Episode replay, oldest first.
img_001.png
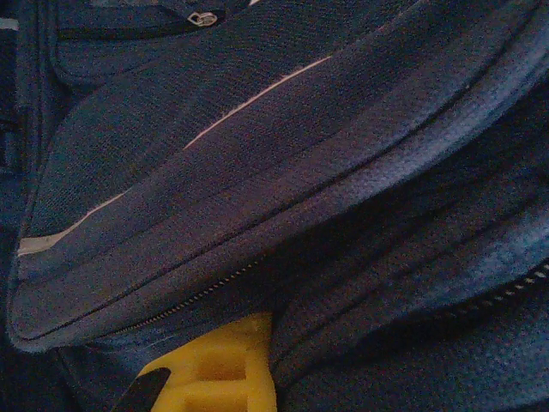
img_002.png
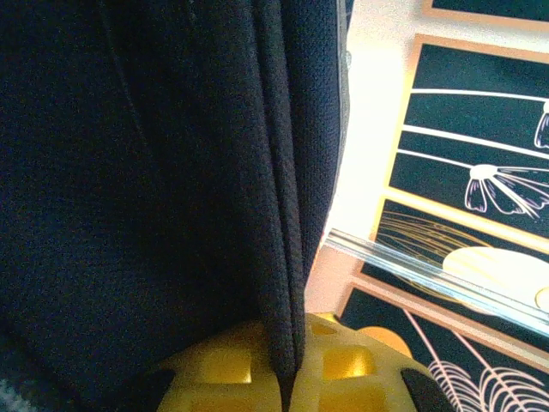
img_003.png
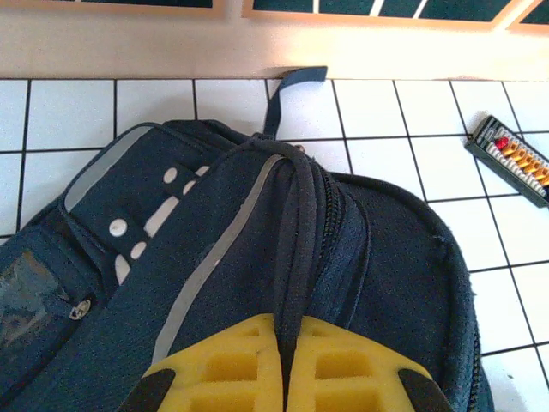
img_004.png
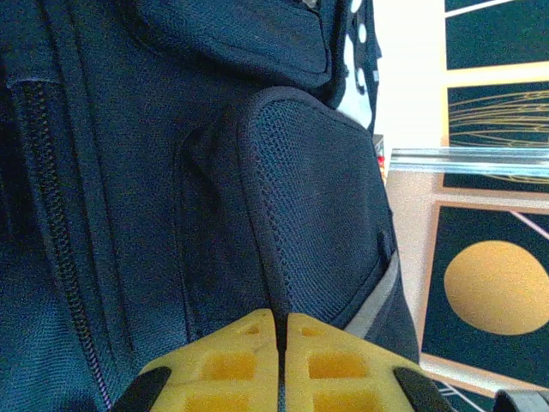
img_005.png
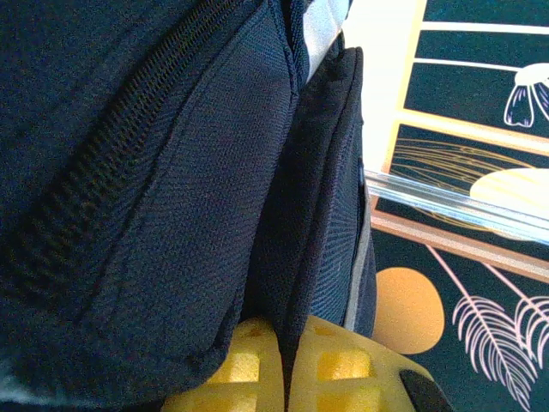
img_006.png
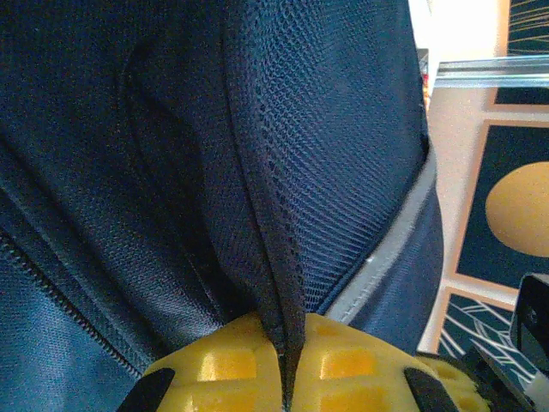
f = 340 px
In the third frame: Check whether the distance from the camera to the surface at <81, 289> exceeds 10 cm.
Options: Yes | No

Yes

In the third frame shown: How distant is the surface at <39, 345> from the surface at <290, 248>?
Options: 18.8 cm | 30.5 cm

30.5 cm

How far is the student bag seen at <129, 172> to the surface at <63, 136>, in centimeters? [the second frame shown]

1.7 cm

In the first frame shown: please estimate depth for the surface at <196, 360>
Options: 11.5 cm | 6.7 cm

6.7 cm

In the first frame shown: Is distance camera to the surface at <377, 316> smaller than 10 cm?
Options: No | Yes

Yes

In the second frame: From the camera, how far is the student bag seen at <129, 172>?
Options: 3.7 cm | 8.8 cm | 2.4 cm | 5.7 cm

8.8 cm

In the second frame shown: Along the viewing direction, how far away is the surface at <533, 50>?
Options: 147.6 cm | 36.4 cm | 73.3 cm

36.4 cm

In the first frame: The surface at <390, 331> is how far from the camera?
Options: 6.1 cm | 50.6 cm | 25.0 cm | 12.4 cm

6.1 cm

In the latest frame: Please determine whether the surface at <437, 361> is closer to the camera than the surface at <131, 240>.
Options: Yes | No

No

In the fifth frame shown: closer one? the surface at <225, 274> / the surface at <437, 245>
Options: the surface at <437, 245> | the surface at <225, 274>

the surface at <225, 274>

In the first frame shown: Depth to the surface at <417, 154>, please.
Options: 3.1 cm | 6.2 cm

6.2 cm

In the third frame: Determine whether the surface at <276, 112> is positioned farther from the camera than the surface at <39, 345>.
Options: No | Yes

Yes

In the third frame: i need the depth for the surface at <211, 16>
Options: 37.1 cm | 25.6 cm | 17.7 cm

37.1 cm

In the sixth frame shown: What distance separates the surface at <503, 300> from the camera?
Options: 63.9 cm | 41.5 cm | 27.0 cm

63.9 cm

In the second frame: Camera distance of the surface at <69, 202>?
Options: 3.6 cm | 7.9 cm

7.9 cm

